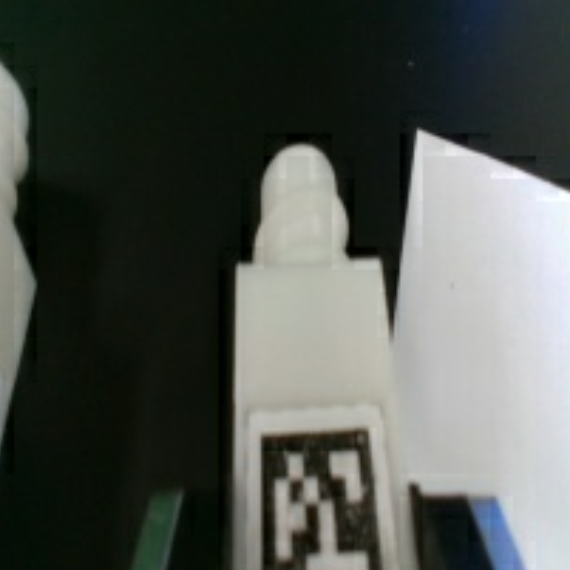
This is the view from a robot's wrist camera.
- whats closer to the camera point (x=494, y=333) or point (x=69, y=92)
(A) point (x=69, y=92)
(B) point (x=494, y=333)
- (B) point (x=494, y=333)
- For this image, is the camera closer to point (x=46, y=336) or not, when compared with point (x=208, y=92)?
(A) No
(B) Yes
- (B) Yes
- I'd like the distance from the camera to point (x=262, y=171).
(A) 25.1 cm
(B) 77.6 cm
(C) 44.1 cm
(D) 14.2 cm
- (D) 14.2 cm
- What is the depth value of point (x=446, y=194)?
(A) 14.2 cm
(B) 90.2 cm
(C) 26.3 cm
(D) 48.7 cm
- (A) 14.2 cm
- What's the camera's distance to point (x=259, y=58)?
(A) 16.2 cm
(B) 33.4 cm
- (A) 16.2 cm
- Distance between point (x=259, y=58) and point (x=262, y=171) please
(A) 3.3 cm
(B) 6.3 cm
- (A) 3.3 cm
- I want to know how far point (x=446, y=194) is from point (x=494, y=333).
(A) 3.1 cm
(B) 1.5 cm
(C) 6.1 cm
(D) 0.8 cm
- (A) 3.1 cm
